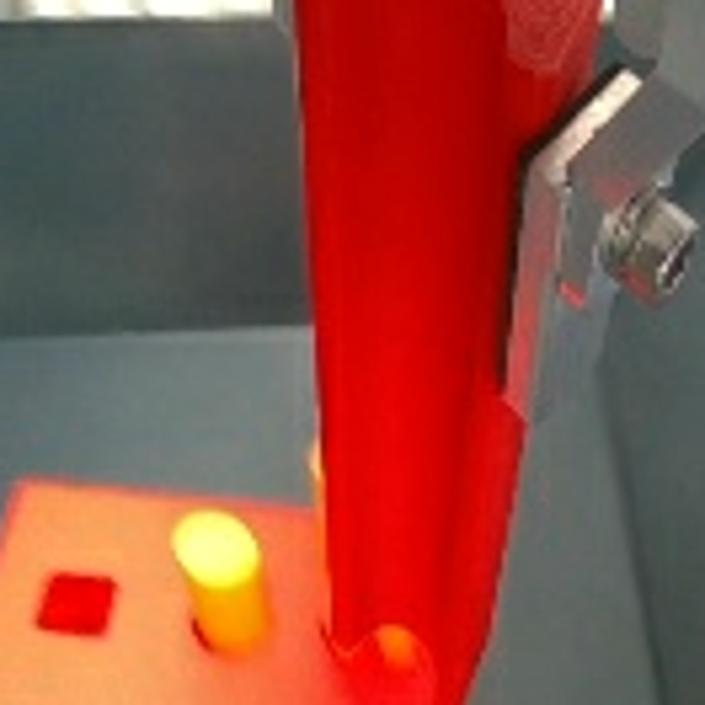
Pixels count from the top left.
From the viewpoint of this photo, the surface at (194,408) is 20.5 in away.
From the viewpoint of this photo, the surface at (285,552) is 16.2 in away.
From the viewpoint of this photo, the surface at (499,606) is 17.6 in away.
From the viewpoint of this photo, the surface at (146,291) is 21.1 in away.
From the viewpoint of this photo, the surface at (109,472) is 19.6 in away.
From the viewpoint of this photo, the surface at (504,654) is 17.0 in away.
